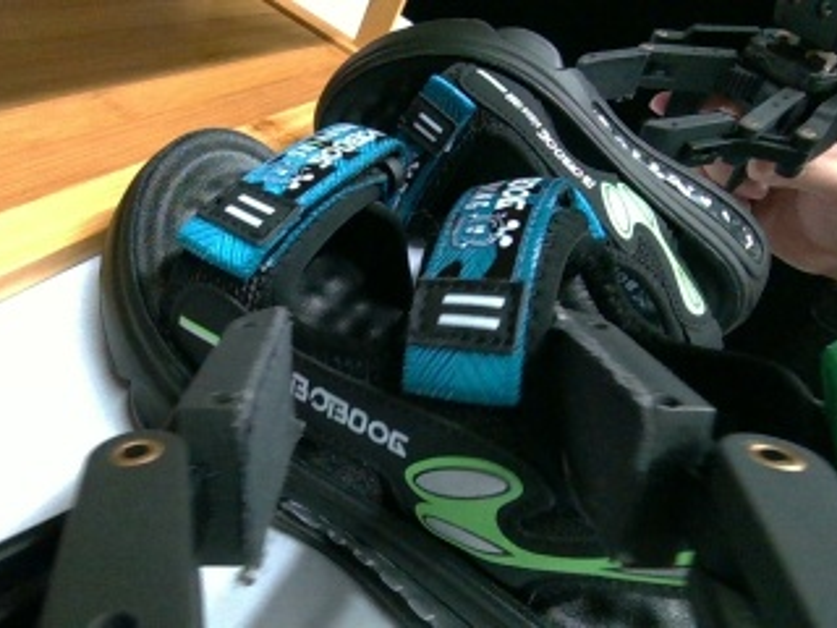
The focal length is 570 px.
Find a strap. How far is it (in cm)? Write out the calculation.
Position in the image: (506, 242)
Edge pixels: (438, 395), (549, 179)
Size in the image = sqrt((549 - 438)^2 + (395 - 179)^2) = 243 px
Actual size: about 5.1 cm
Distance = focal length * actual size / size in the image = 570 * 5.1 / 243 = 12.0 cm
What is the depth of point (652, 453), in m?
0.070
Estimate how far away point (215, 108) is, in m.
0.249
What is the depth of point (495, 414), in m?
0.094
